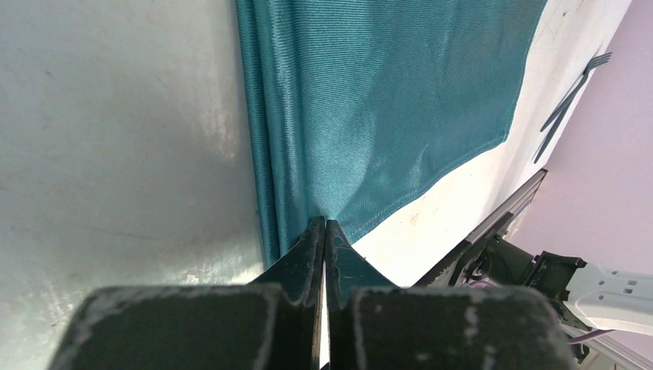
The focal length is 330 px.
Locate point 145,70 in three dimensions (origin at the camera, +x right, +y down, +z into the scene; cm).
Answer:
(-4.1, -2.6, 7.4)

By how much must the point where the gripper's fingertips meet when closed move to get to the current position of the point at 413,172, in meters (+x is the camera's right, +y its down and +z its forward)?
(0.052, -0.026, 0.045)

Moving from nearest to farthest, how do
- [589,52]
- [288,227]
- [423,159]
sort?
1. [288,227]
2. [423,159]
3. [589,52]

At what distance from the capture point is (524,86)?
30.1cm

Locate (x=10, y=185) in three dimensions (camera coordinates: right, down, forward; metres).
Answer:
(-0.064, 0.000, 0.066)

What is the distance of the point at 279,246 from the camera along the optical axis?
135 millimetres

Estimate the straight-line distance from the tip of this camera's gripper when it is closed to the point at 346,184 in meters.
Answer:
0.021

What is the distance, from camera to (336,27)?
0.108 meters

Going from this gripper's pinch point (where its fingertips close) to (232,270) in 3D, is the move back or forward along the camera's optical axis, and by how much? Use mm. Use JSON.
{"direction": "back", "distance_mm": 22}

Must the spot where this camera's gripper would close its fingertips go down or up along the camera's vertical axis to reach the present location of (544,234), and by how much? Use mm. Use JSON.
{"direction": "down", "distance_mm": 90}

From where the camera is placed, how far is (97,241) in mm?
84

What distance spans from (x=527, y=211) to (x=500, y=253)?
33.7 cm

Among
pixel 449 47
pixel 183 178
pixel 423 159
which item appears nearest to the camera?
pixel 183 178

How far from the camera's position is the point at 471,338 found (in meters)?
0.031

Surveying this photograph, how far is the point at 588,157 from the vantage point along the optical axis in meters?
0.638

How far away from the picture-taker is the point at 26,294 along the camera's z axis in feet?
0.255

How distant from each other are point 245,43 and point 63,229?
0.209 ft

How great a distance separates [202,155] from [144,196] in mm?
19

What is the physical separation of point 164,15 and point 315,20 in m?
0.045

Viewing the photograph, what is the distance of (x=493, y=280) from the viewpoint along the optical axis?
0.494m

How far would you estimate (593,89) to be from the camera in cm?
60.0

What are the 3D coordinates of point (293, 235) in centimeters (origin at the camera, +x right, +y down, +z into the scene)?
(-1.4, 2.0, 13.3)

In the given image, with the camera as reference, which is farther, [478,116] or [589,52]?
[589,52]

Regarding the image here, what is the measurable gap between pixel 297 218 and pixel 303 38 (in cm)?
6.6

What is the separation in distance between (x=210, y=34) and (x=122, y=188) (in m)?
0.044

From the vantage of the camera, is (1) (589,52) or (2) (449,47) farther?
(1) (589,52)

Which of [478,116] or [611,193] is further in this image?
[611,193]
